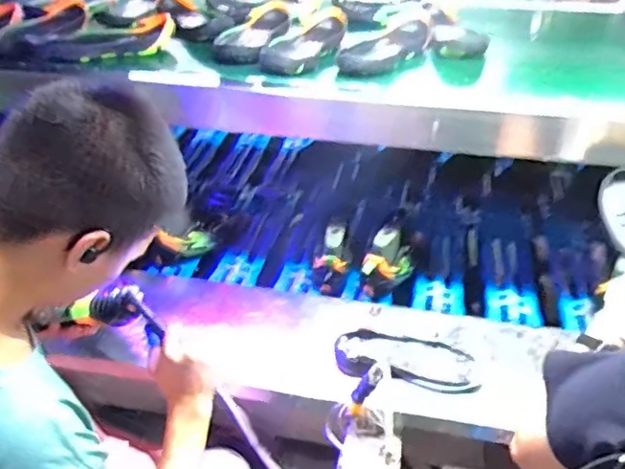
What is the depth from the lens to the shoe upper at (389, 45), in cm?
105.4
